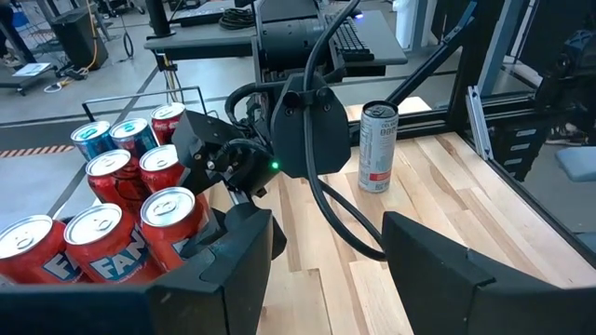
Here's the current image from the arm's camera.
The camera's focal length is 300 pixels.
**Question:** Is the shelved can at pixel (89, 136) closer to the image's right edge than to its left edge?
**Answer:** no

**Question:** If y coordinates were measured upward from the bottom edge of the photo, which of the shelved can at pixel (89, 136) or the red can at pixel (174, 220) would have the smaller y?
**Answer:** the red can

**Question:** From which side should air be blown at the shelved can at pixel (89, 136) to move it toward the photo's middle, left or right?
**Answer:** left

